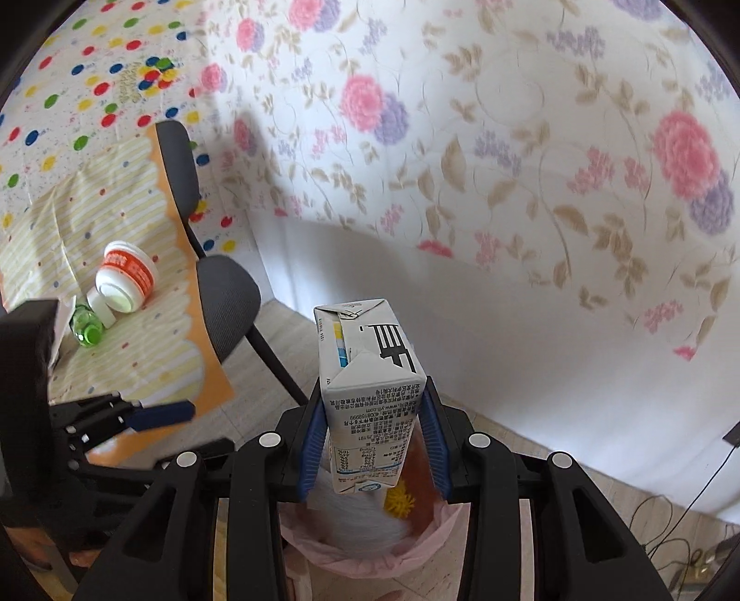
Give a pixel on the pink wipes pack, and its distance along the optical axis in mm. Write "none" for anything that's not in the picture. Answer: none
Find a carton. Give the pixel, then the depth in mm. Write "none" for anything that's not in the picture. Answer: (370, 384), 102 millimetres
